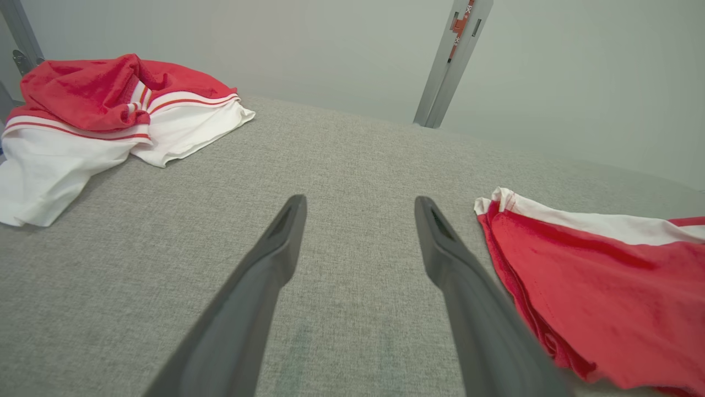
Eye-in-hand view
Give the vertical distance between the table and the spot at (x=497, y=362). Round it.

About 11 cm

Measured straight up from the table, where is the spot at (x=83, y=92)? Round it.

About 3 cm

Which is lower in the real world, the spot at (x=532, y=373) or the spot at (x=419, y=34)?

The spot at (x=419, y=34)

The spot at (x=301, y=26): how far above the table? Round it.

About 2 cm

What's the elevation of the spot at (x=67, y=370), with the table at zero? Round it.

About 0 cm

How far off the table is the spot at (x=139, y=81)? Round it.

About 3 cm

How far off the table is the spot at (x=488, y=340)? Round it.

About 11 cm

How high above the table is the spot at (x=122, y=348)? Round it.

About 0 cm

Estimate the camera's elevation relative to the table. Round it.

About 17 cm

